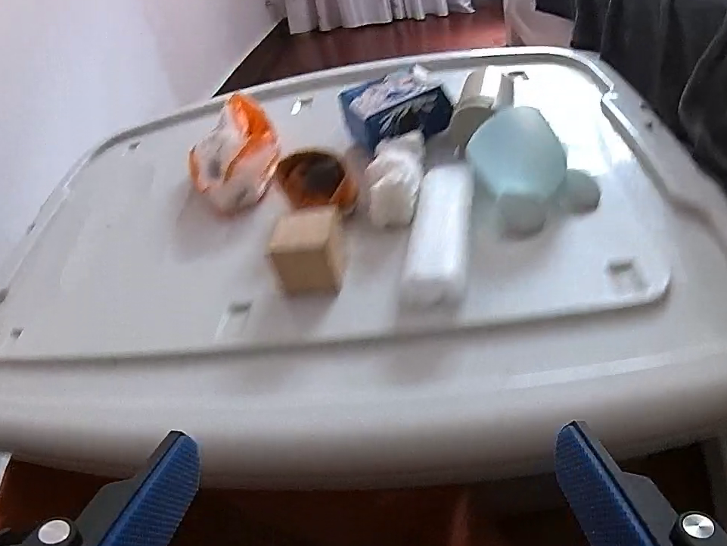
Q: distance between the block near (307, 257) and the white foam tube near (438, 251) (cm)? 7.0
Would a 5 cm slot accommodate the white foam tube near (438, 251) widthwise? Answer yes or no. yes
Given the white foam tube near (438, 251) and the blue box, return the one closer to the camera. white foam tube
